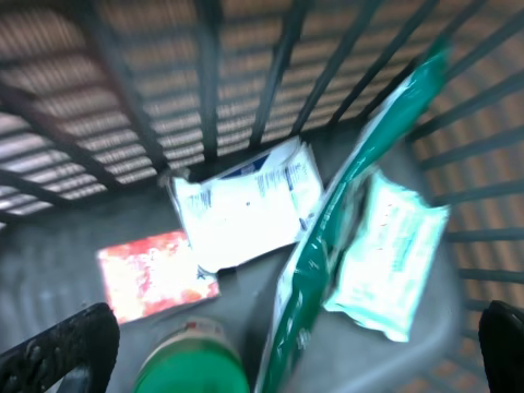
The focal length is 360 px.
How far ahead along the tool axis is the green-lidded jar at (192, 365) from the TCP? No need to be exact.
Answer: 6 centimeters
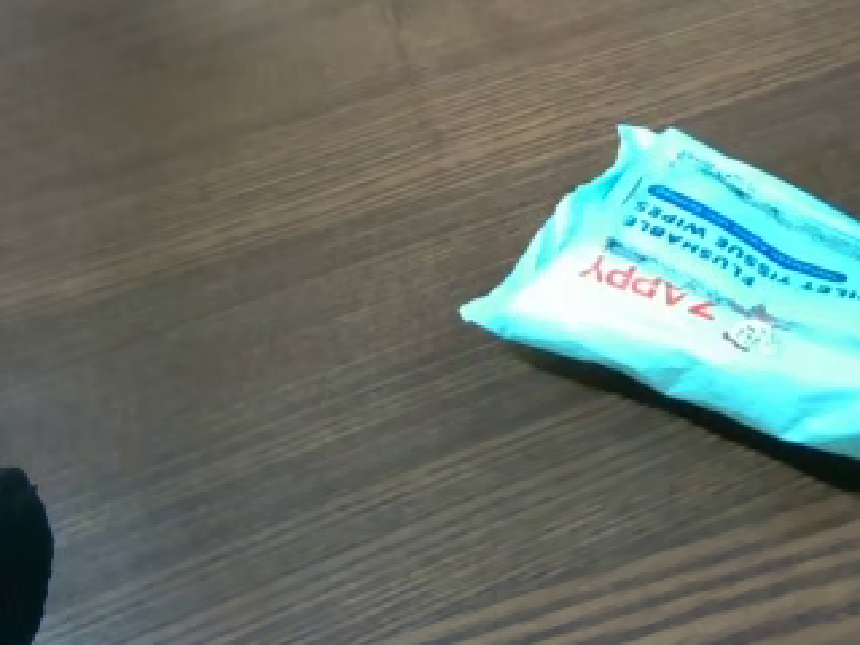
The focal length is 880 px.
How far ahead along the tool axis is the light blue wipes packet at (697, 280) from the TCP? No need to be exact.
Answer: 10 centimeters
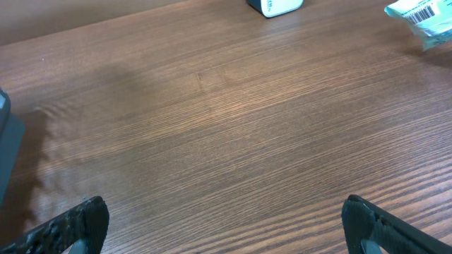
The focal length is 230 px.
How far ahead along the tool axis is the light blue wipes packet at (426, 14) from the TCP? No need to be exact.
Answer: 22 centimeters
